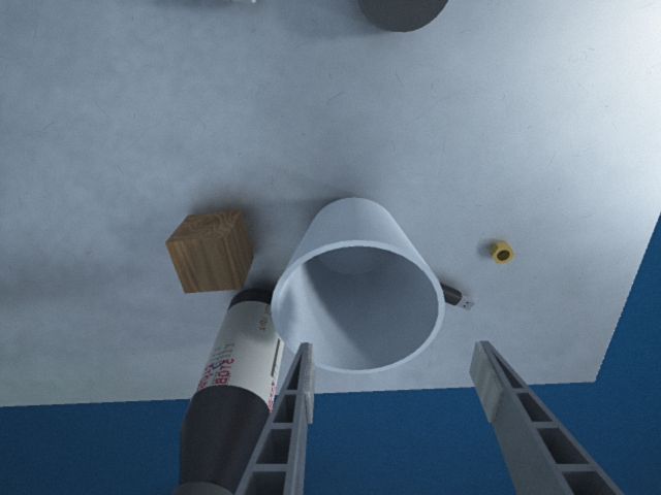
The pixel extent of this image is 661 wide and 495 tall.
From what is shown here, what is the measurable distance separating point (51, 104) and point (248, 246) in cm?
13.9

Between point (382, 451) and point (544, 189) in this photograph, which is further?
point (382, 451)

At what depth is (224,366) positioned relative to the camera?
8.37 inches

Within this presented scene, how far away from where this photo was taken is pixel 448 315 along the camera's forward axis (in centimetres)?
28.5

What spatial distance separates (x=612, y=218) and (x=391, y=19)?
19.3cm

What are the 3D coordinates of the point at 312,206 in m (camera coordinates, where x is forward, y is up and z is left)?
(0.241, 0.027, 0.012)

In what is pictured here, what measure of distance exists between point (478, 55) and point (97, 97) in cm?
21.2

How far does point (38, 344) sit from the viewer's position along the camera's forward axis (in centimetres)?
31.4

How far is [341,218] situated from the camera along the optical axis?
0.650ft

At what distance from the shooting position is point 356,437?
188.1 centimetres

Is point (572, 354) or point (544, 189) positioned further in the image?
point (572, 354)

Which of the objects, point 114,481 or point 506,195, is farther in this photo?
point 114,481

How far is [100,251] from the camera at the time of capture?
0.26 metres

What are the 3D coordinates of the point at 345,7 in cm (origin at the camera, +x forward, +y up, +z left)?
(18.5, 12.0, -0.8)

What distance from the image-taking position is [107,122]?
217 millimetres

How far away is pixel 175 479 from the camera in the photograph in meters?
2.13

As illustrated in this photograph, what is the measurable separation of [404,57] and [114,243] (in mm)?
225
